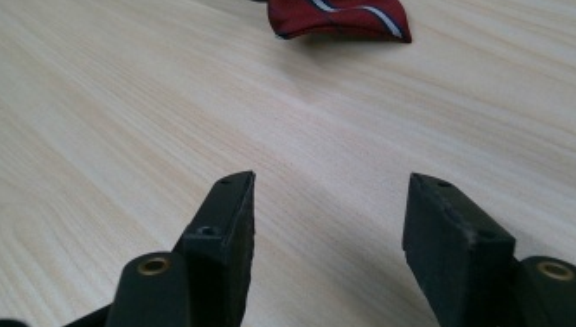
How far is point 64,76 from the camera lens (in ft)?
0.699

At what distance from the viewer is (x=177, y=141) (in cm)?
17.4

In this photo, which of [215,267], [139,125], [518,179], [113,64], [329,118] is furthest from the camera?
[113,64]

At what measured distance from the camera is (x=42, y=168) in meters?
0.187

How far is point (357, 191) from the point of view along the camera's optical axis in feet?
0.468

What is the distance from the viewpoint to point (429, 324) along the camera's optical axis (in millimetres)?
117

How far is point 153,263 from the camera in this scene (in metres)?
0.068

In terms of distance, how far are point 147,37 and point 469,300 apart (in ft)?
0.671

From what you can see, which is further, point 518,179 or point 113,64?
point 113,64

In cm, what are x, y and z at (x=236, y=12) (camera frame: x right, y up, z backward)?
(-2.8, 8.0, -20.2)

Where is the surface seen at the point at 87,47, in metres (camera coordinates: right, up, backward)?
(-0.116, 0.067, -0.220)

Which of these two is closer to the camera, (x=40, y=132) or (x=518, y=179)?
(x=518, y=179)

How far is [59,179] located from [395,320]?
16.2 cm

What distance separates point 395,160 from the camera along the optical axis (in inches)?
5.69

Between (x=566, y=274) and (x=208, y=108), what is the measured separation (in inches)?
5.92

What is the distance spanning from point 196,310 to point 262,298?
6.5 centimetres

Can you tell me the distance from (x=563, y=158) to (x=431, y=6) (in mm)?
88

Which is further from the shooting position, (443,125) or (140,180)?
(140,180)

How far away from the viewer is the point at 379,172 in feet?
0.472

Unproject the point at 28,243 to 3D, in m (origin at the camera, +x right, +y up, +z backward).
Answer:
(-0.116, -0.036, -0.168)

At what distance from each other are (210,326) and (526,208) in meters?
0.111

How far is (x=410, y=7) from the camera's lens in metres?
0.175

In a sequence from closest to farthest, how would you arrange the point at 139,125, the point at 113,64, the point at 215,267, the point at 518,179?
1. the point at 215,267
2. the point at 518,179
3. the point at 139,125
4. the point at 113,64
